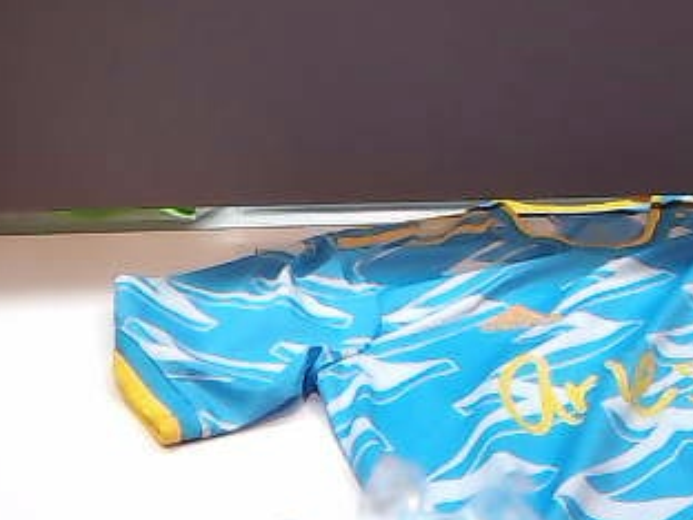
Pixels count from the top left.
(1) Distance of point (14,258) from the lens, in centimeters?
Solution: The distance between the lens and point (14,258) is 74.8 cm.
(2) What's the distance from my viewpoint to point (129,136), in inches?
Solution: The estimated depth of point (129,136) from the camera is 29.6 in.
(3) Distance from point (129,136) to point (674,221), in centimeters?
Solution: The segment joining point (674,221) and point (129,136) has a length of 43.7 cm.
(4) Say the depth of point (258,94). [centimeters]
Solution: Point (258,94) lies at roughly 74.3 cm from the camera.
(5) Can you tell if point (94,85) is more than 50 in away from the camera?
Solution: No
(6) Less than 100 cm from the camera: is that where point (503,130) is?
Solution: Yes
